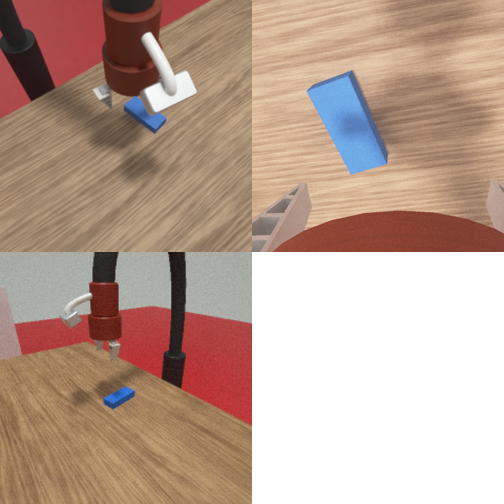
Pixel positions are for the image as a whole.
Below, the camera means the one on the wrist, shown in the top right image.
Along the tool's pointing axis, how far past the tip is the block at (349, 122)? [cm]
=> roughly 10.4 centimetres
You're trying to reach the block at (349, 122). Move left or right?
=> left
